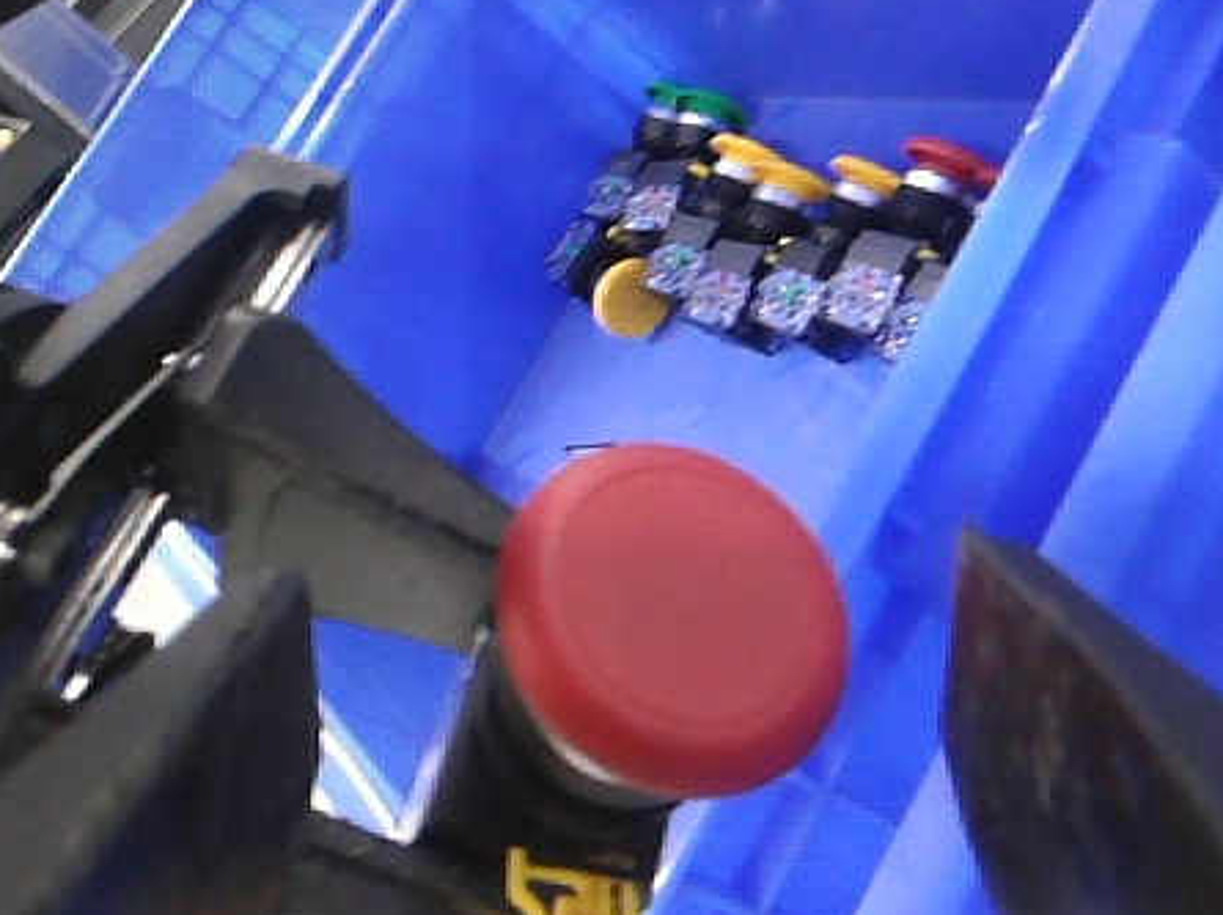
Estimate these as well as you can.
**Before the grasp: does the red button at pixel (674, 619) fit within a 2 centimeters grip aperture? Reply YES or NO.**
NO

